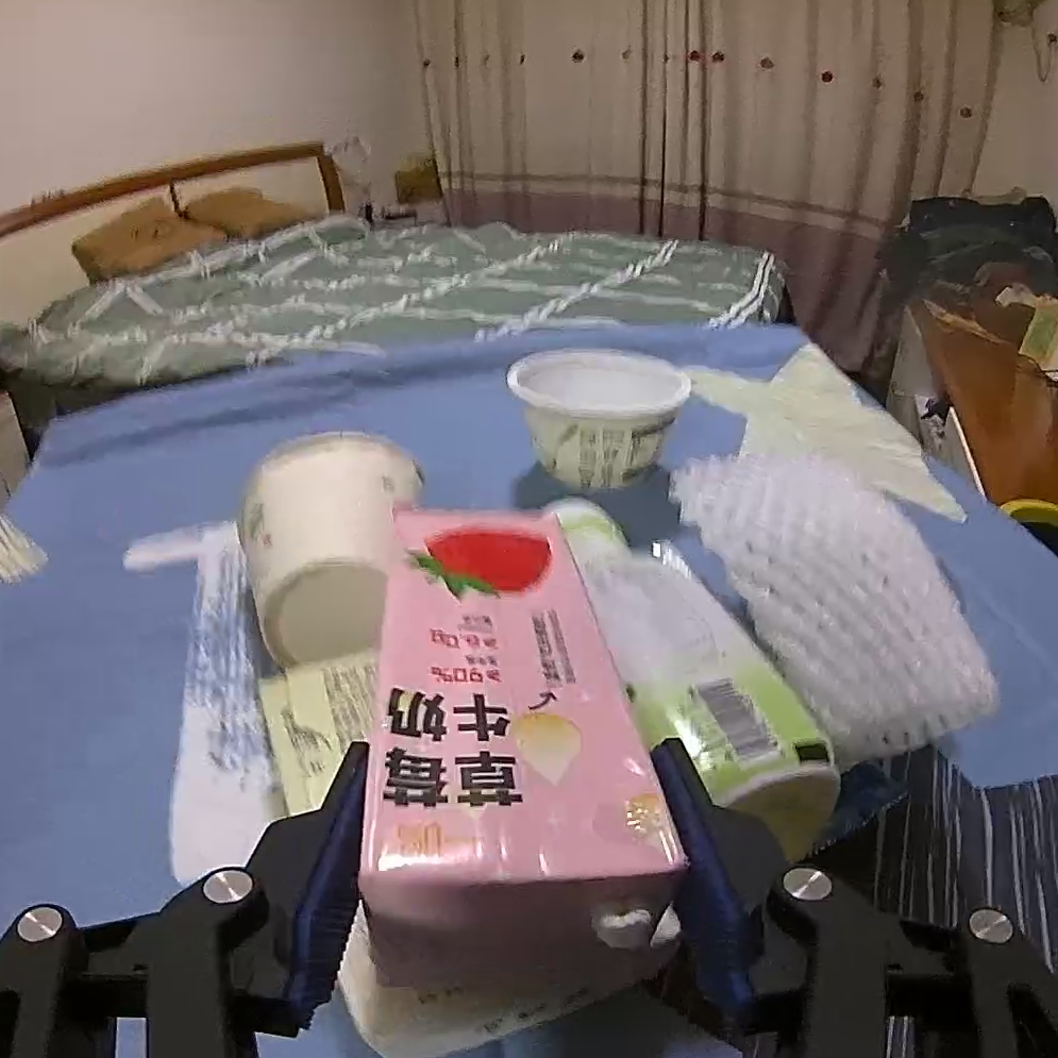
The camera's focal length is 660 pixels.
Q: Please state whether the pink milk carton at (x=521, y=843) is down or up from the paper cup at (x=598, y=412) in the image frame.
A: down
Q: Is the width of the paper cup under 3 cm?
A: no
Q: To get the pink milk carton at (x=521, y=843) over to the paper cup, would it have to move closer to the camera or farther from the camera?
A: farther
